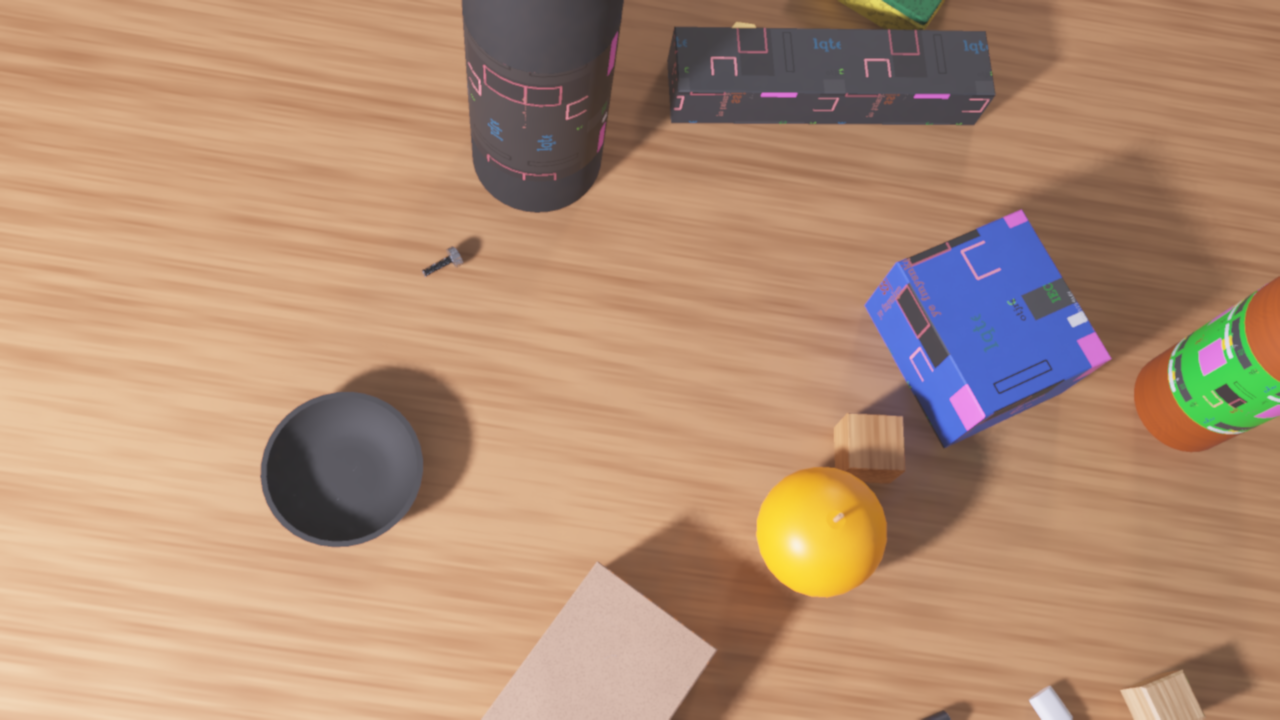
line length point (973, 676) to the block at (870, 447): 13 cm
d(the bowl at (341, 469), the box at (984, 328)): 35 cm
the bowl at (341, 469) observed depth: 65 cm
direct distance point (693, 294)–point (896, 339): 12 cm
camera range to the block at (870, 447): 66 cm
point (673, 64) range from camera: 73 cm
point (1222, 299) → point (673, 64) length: 36 cm
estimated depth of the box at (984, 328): 65 cm
